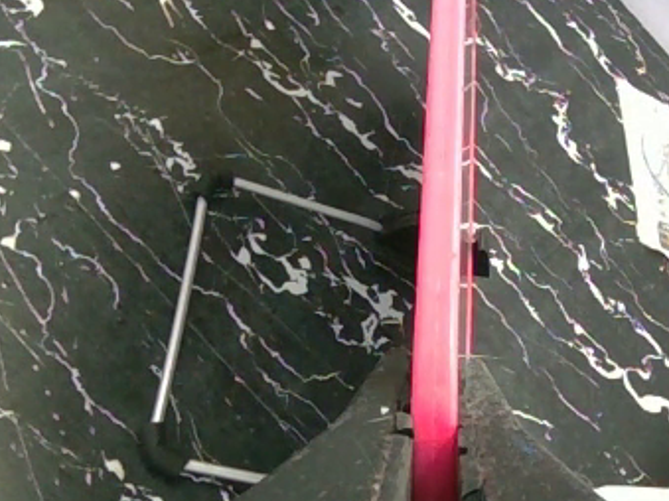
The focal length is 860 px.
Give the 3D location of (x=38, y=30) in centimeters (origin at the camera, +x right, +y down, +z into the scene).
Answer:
(-14.2, -10.7, 43.9)

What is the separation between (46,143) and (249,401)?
15.0 cm

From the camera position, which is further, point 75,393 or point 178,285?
point 178,285

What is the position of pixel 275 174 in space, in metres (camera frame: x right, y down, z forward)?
(-0.030, -0.040, 0.468)

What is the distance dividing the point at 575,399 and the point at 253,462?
8.49 inches

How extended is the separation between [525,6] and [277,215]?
1.171 feet

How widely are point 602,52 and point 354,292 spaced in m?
0.405

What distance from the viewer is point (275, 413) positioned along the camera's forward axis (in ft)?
1.297

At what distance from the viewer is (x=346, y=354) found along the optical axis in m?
0.433

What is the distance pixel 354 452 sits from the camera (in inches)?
3.77

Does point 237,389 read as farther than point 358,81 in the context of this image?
No

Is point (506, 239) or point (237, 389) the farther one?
point (506, 239)

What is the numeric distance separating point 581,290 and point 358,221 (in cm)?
17.1

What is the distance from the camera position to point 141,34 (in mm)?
471

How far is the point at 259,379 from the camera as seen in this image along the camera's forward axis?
0.401m

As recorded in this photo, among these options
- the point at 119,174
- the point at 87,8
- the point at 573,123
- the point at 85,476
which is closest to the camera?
the point at 85,476

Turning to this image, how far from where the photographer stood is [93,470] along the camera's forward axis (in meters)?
0.345

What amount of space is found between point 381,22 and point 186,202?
228mm

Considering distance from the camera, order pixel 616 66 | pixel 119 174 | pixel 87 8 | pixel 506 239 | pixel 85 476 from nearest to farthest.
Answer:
pixel 85 476 → pixel 119 174 → pixel 87 8 → pixel 506 239 → pixel 616 66

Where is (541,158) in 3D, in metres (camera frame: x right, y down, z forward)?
(0.150, -0.066, 0.603)

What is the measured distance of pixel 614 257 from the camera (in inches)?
23.14

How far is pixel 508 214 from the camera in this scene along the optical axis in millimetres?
552

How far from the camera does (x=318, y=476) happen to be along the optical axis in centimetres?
8.9
